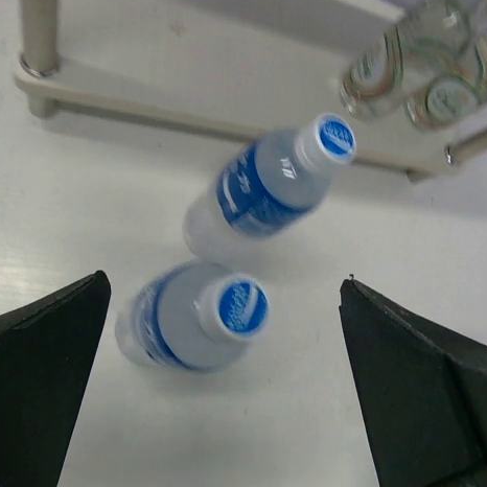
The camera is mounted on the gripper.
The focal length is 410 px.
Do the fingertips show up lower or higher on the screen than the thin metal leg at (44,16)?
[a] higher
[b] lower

[b]

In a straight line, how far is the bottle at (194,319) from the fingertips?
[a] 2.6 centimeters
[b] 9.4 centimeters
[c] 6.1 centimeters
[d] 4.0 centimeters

[c]

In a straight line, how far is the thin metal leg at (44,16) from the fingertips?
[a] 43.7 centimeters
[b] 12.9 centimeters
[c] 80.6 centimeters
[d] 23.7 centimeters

[d]

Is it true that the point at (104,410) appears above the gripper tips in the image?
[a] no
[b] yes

[a]

